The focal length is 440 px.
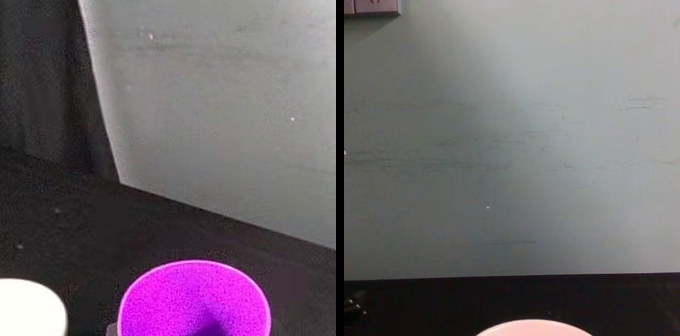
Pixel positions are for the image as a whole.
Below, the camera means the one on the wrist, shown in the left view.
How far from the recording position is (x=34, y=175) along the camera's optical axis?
2.418ft

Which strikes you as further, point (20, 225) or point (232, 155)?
point (232, 155)

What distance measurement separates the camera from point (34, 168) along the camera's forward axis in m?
0.762

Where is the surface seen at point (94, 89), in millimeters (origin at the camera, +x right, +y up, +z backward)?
(-164, 176, -977)

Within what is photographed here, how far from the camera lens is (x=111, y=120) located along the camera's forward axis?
1.114m

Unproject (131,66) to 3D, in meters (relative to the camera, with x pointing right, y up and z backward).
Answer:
(-0.081, 0.229, -0.991)

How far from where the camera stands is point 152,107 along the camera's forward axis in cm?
99.8

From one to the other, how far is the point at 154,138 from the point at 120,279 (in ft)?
1.942

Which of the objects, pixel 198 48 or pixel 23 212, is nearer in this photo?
pixel 23 212

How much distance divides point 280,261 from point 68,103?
698mm

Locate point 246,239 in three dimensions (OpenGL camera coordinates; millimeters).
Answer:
(92, -83, -506)

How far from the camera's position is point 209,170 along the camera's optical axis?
3.127 feet

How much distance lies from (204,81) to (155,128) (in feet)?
0.639

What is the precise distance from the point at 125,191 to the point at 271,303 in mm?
295

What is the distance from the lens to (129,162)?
1.129m

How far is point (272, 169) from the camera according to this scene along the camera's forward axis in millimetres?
847

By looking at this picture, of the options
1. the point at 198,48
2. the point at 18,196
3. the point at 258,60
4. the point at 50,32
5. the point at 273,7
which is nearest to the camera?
the point at 18,196

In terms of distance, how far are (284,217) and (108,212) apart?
0.421m

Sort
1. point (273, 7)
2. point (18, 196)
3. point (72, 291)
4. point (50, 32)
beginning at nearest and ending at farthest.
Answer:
point (72, 291), point (18, 196), point (273, 7), point (50, 32)

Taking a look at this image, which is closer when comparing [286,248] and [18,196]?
[286,248]

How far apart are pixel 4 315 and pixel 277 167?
0.609 m

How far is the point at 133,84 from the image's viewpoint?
100.9cm

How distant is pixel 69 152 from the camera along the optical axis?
1.055 m
